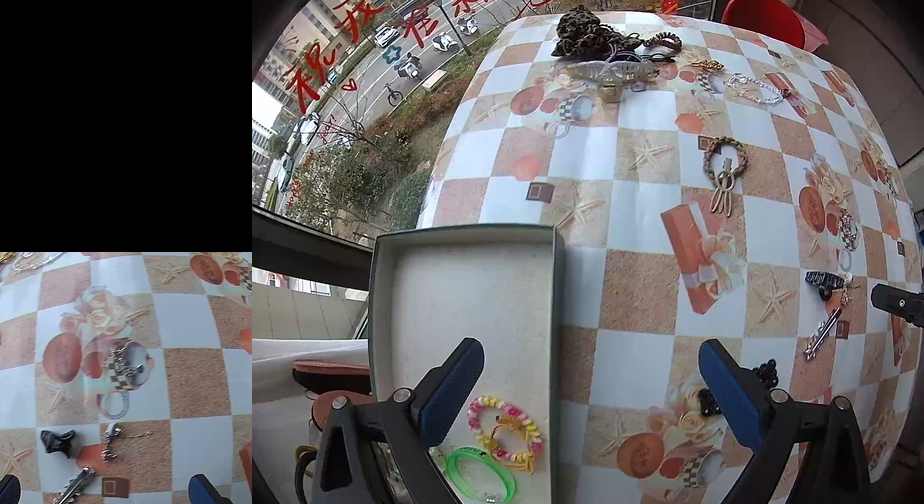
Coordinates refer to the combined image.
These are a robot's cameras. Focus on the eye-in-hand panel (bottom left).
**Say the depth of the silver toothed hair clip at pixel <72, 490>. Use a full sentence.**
The silver toothed hair clip at pixel <72, 490> has a depth from the camera of 6.2 inches.

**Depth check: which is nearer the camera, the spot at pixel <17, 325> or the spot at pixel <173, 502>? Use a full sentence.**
Checking the spot at pixel <17, 325> against the spot at pixel <173, 502>, the one with less depth is the spot at pixel <173, 502>.

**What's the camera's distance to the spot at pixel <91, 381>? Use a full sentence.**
Seen from the camera, the spot at pixel <91, 381> lies at a depth of 7.4 inches.

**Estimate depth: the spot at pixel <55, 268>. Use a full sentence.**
In camera coordinates, the spot at pixel <55, 268> has a depth of 9.0 inches.

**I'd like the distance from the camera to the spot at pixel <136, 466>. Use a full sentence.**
Relative to the camera, the spot at pixel <136, 466> sits at a depth of 6.6 inches.

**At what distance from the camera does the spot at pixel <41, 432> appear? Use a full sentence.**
The depth at the spot at pixel <41, 432> is 6.9 inches.

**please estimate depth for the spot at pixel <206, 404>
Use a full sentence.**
The range from the camera to the spot at pixel <206, 404> is 7.0 inches.

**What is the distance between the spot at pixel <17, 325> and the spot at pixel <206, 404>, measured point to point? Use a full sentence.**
The distance from the spot at pixel <17, 325> to the spot at pixel <206, 404> is 8.9 inches.

